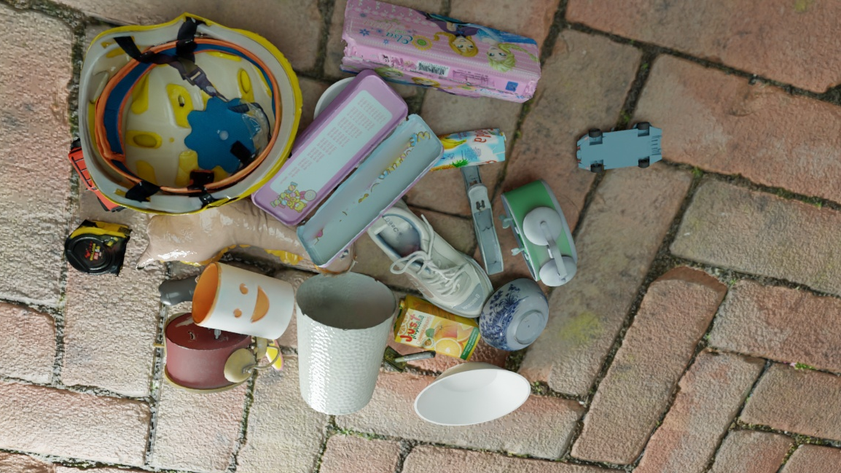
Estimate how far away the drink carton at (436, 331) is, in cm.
96.6
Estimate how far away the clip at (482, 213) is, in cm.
88.9
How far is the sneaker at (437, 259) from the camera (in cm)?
89.3
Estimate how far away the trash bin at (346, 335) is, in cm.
92.0
